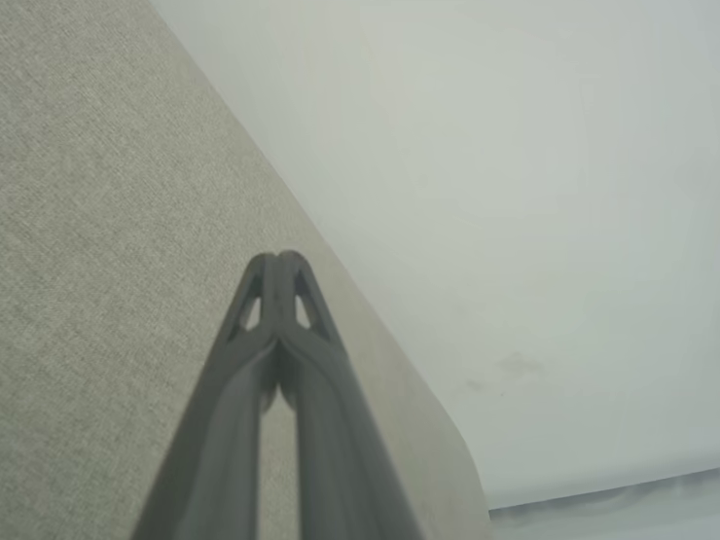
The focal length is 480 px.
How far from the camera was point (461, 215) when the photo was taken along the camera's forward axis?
715 millimetres

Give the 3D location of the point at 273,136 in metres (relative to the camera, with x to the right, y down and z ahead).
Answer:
(-0.116, -0.182, 0.629)

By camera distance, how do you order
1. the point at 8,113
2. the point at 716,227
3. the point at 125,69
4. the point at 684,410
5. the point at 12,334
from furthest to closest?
the point at 684,410
the point at 716,227
the point at 125,69
the point at 8,113
the point at 12,334

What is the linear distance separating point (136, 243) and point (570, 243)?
0.673m

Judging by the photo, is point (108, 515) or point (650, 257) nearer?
point (108, 515)

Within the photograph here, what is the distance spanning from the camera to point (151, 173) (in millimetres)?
260

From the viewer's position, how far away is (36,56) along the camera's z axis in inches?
8.25

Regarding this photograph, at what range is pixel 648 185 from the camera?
2.276 ft

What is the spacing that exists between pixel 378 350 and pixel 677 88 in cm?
48.8

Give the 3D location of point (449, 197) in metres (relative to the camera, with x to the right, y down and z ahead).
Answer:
(0.124, -0.105, 0.695)

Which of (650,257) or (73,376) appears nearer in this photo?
(73,376)

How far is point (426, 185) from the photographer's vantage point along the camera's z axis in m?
0.684

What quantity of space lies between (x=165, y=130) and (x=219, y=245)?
83mm

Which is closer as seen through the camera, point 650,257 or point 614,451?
point 650,257

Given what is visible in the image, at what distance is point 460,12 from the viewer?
54.1cm

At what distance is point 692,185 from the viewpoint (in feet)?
2.277

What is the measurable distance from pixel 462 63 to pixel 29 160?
515 mm

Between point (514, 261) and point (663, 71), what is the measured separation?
0.311 meters

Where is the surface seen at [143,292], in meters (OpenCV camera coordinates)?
(-0.105, 0.011, 0.223)

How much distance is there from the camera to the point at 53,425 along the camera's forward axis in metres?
0.164

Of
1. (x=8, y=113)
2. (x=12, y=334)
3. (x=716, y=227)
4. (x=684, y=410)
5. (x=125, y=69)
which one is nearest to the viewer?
(x=12, y=334)

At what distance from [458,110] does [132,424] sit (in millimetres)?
545

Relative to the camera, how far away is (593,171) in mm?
677
